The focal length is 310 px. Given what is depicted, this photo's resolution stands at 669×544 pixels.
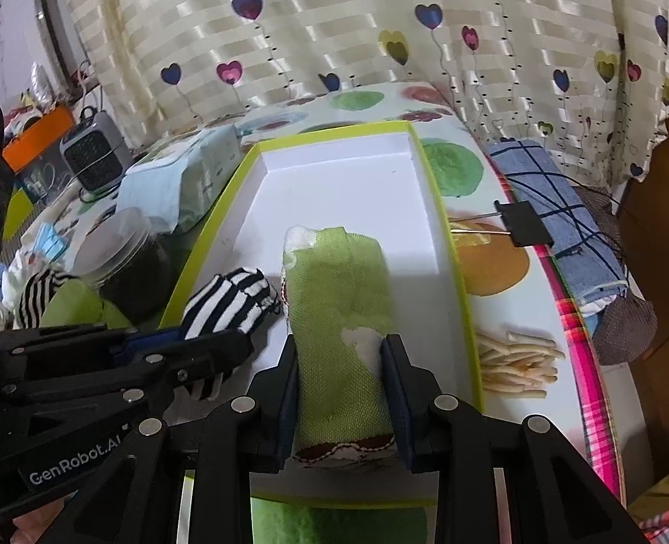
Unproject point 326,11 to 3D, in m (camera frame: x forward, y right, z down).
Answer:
(0.401, -0.016, -0.451)

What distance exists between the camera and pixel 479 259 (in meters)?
0.180

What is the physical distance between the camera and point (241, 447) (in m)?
0.065

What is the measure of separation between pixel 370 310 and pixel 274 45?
1.891ft

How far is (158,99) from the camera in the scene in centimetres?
50.9

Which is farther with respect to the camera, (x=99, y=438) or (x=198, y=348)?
(x=198, y=348)

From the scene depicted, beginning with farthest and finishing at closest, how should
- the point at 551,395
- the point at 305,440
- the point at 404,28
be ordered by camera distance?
the point at 404,28 > the point at 551,395 > the point at 305,440

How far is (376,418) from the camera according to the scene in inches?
3.64

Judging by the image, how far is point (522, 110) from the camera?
0.497m

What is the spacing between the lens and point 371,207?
230mm

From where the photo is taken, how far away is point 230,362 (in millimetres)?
133

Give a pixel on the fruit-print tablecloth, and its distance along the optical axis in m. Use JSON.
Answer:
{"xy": [488, 260], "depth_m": 0.178}

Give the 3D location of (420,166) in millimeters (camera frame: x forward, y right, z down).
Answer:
(225, 67, -81)

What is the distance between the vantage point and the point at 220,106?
52.4 centimetres

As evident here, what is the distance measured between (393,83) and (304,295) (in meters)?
0.485

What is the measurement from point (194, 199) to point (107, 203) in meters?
0.274

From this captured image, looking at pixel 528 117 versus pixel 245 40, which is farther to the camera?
pixel 528 117

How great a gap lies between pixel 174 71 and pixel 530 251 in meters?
0.647
